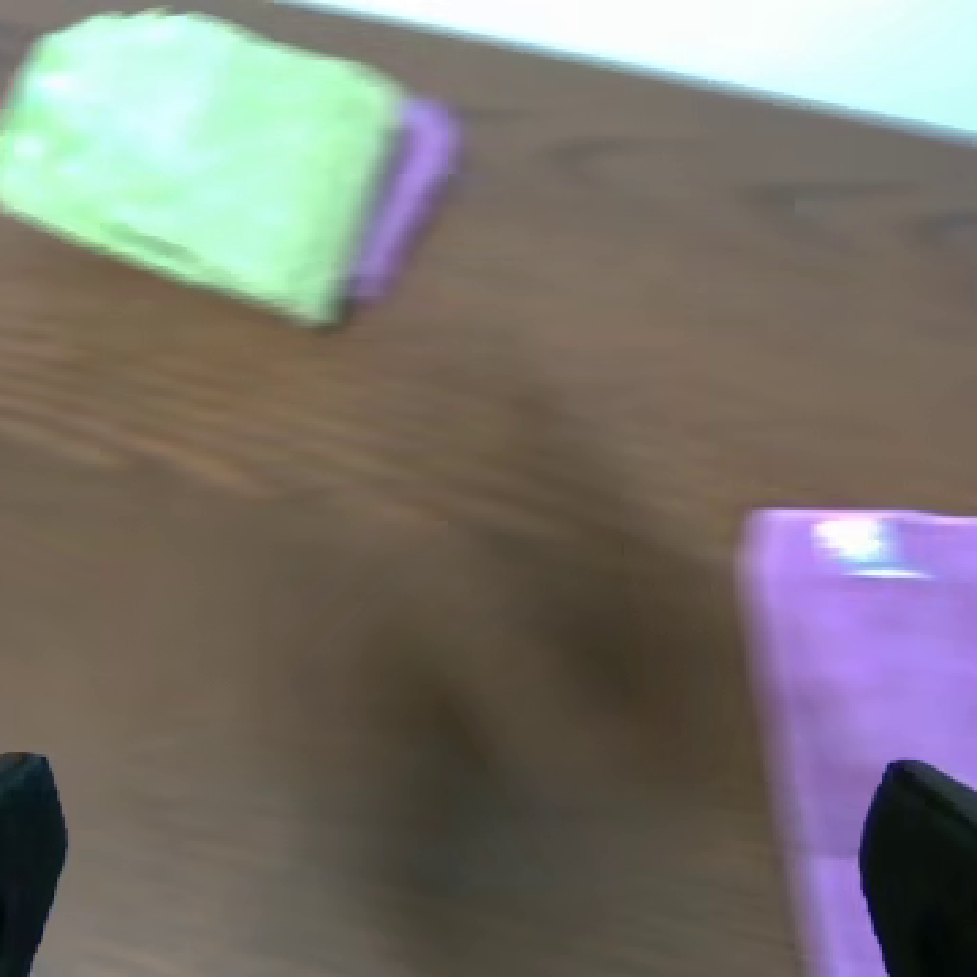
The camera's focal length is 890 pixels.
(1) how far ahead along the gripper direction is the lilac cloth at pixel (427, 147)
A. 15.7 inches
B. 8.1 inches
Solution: A.
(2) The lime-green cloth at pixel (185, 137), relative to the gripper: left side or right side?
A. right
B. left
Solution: B.
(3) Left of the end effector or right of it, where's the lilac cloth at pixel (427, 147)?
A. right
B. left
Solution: B.
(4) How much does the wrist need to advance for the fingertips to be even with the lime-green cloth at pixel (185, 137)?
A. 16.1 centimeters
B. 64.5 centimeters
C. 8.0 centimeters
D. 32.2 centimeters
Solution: D.
